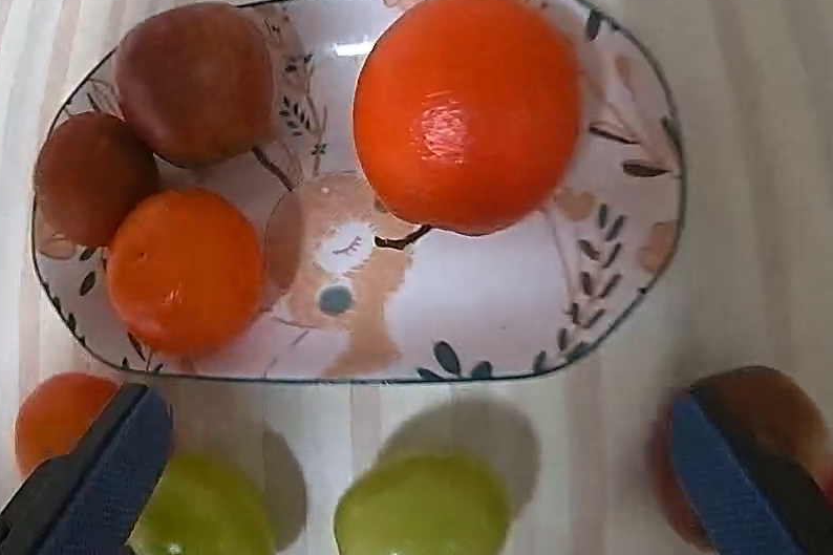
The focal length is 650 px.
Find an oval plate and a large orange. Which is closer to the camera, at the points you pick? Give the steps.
Oval plate: pixel (633, 254), depth: about 22.7 cm
Large orange: pixel (470, 112), depth: about 18.9 cm
Depths: 18.9 < 22.7
Closer to the camera: large orange
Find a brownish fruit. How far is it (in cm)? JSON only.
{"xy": [769, 411], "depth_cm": 17.8}
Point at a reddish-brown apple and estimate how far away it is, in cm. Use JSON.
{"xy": [197, 86], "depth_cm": 22.8}
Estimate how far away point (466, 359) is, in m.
0.227
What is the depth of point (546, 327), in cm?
23.0
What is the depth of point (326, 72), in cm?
27.9
